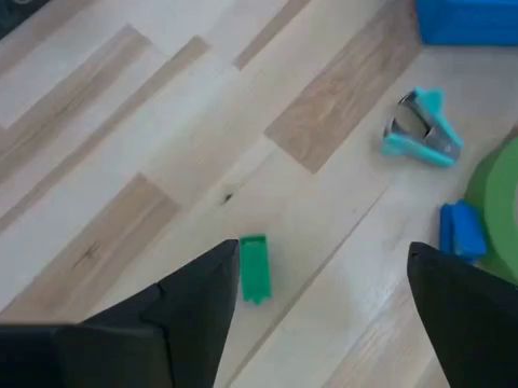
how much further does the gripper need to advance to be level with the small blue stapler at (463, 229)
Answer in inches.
3.8 inches
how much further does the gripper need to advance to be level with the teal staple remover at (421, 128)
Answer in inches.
5.5 inches
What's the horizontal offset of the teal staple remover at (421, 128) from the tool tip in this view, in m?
Right by 0.074 metres
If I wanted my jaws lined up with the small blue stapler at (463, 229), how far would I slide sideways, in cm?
Right by 9.3 centimetres
